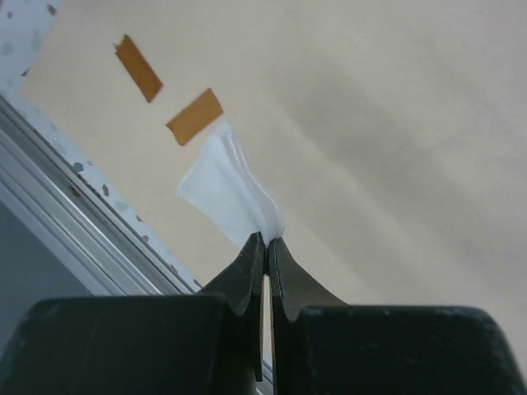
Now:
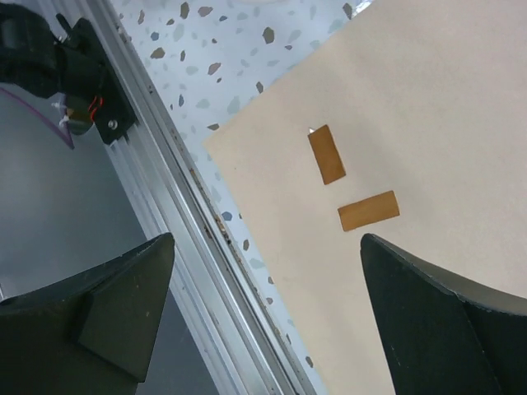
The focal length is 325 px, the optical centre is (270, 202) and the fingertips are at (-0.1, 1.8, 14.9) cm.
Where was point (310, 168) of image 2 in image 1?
[130, 89]
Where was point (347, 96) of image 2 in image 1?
out of view
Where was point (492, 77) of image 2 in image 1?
out of view
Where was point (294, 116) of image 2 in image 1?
[94, 35]
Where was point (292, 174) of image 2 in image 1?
[117, 102]
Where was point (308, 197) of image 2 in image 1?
[137, 120]
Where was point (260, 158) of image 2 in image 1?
[82, 93]
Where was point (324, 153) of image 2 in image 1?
[136, 68]
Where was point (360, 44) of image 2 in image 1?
out of view
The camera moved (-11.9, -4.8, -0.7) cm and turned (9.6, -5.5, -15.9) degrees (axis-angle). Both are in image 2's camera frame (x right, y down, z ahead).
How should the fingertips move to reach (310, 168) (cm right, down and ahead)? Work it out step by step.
Match in image 1: (130, 89)
Lens distortion: small
Without the rotation = (130, 89) rotated by (-9.6, 5.5, 15.9) degrees = (197, 122)
Disparity in x = 197 - 310 = -113 px
Pixels from centre = 197 - 270 = -73 px
Depth = (focal length × move right - pixels from centre × move ahead) / disparity = (325 × (-11.9) - (-73) × (-0.7)) / (-113) = (-3867.5 - 51.1) / (-113) = -3918.6 / (-113) = 34.7 cm
Right of the camera = (x - centre x) × depth / focal length = (310 - 270) × 34.7 / 325 = 4.3 cm
Down from the camera = (y - centre y) × depth / focal length = (168 - 202) × 34.7 / 325 = -3.6 cm
Offset = (right, down, depth) - fingertips = (4.3, -3.6, 34.7) - (-0.1, 1.8, 14.9) = (4.4, -5.4, 19.8) cm
Is that point where the fingertips would close? no
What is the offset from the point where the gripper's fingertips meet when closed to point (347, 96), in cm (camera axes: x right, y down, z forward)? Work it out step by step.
Match in image 1: out of view, so can't triangulate
Depth ≈ 32.2 cm
Right of the camera ≈ 7.8 cm
Down from the camera ≈ -10.6 cm
Offset = (right, down, depth) - fingertips = (7.8, -10.6, 32.2) - (-0.1, 1.8, 14.9) = (7.9, -12.4, 17.3) cm
Is that point where the fingertips would close? no
